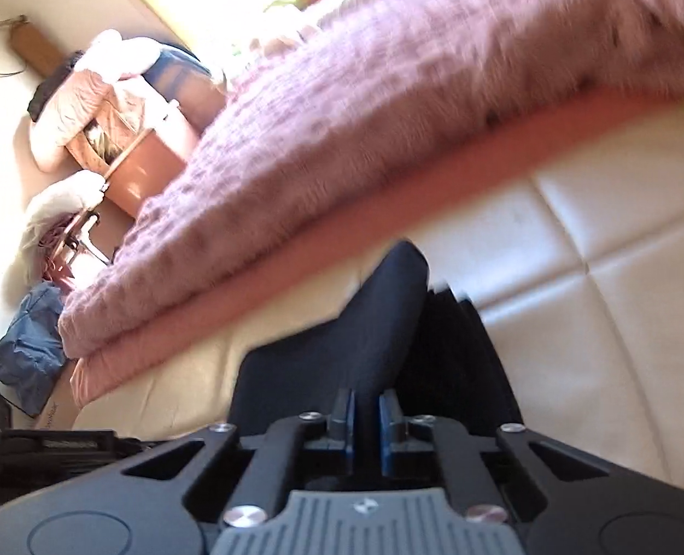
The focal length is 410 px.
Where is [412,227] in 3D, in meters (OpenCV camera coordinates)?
(0.075, -0.054, 0.434)

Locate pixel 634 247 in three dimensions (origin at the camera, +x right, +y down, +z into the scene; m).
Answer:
(0.214, -0.026, 0.245)

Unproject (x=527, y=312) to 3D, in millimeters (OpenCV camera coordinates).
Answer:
(135, 25, 277)

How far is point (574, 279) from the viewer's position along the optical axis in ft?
0.872

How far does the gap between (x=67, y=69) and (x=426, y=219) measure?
2.090 meters

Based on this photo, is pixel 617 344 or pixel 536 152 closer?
pixel 617 344

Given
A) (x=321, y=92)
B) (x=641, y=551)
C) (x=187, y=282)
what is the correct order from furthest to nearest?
(x=321, y=92) → (x=187, y=282) → (x=641, y=551)

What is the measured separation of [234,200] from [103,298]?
1.225 ft

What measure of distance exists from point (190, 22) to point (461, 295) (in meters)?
2.430

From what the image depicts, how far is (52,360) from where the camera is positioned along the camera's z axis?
123.9 centimetres

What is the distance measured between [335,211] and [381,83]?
19.0cm

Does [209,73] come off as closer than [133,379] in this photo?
No

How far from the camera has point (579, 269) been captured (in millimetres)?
268

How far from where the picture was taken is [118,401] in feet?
2.153

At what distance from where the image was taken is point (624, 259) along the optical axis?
0.245 meters

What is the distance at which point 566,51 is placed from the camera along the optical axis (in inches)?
13.23

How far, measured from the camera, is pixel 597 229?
27.7 centimetres

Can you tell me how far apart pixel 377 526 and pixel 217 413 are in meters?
0.430

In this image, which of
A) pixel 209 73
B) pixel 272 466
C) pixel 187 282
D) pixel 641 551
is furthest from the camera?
pixel 209 73

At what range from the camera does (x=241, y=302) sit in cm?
55.9

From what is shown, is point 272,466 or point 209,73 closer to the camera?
point 272,466

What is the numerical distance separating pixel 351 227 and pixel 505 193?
189 mm

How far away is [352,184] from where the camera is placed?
478 millimetres
